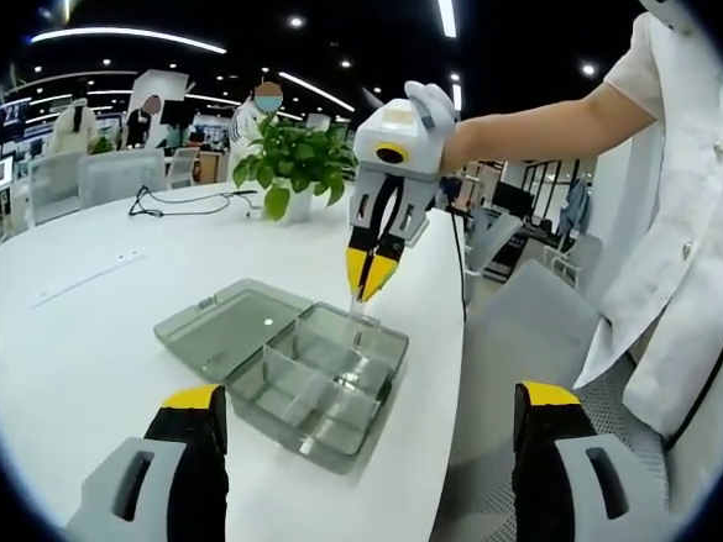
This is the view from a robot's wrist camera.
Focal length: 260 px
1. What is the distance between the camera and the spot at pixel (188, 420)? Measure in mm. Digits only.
62
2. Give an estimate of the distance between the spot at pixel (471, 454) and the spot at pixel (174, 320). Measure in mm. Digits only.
340
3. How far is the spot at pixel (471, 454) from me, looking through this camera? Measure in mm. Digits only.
192
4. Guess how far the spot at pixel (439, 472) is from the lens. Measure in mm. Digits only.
171
